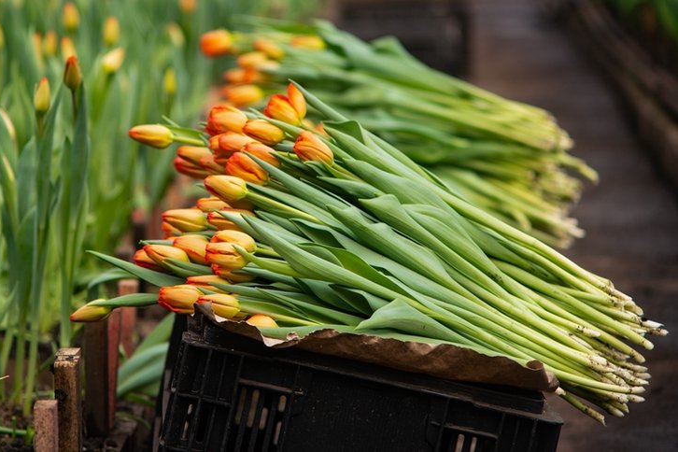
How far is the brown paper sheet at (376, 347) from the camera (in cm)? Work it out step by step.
Edge pixels: (218, 324), (558, 381)
True size ≈ 34.9 cm
Size in the image = √((558 - 218)² + (381 - 324)²) = 345 px
Focal length ≈ 2950 px
Distance from the camera = focal length · true size / size in the image = 2950 · 34.9 / 345 = 298.4 cm
